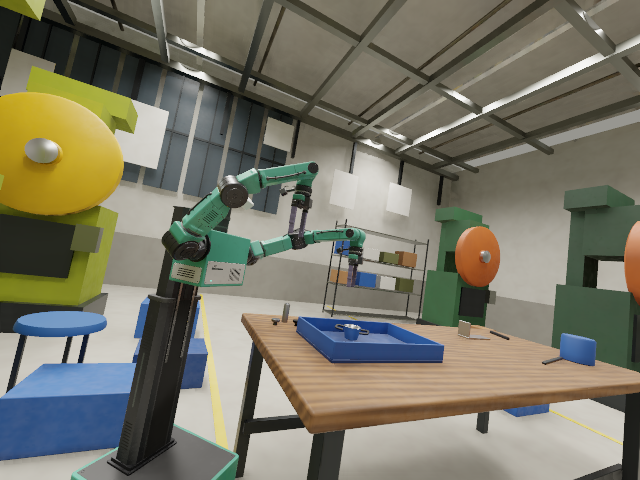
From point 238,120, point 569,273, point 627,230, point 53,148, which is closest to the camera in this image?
point 53,148

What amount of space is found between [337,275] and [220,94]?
5.16 meters

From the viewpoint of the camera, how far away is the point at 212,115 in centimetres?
647.3

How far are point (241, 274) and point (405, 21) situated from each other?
549.2 cm

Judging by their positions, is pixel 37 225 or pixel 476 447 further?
pixel 37 225

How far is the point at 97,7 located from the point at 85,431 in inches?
260.84

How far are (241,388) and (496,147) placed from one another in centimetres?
811.9

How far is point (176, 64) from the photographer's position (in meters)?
6.01

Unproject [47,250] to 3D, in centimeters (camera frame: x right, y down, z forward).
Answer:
(-273.3, 10.5, 272.1)

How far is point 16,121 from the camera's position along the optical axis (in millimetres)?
2566

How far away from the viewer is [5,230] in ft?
8.52

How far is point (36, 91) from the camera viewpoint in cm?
272.5

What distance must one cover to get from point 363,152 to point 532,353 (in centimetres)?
761.3

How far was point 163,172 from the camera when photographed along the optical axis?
599.3 centimetres

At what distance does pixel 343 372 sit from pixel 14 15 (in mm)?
8474

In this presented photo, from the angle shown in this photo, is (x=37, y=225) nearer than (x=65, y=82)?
Yes

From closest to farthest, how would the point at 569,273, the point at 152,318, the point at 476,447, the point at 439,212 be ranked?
the point at 152,318
the point at 476,447
the point at 569,273
the point at 439,212

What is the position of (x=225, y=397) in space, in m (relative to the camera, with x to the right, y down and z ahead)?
(-0.713, 1.189, 2.048)

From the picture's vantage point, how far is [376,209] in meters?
8.59

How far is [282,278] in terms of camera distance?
7215mm

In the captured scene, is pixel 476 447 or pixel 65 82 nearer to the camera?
pixel 476 447

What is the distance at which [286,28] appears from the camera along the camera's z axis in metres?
5.15

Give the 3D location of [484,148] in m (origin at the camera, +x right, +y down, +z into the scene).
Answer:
(4.532, -2.521, 7.476)
